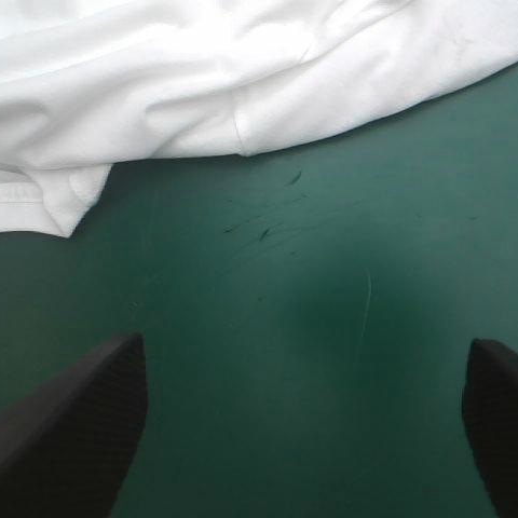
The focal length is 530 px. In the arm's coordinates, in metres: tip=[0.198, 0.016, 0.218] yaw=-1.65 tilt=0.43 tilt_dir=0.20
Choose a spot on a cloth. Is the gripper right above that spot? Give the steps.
Cloth: at (75, 86)
Going straight down, the gripper lands at: (337, 314)
Gap right in the picture ≈ -0.117 m
Gap up in the picture ≈ 0.102 m
Picture right, in the arm's axes = (cos(yaw), sin(yaw)) = (cos(-1.65), sin(-1.65)) = (-0.079, -0.997)
Picture up, in the arm's axes = (-sin(yaw), cos(yaw)) = (0.997, -0.079)
Move = gap right * picture right + gap up * picture up = -0.117 * (-0.079, -0.997) + 0.102 * (0.997, -0.079) = (0.111, 0.109) m
Target = tip + move = (0.198, 0.016) + (0.111, 0.109) = (0.309, 0.125) m
Length of the move = sqrt(0.111^2 + 0.109^2) = 0.156 m
Lined up (within 0.02 m)? 0.156 >= 0.02, so no
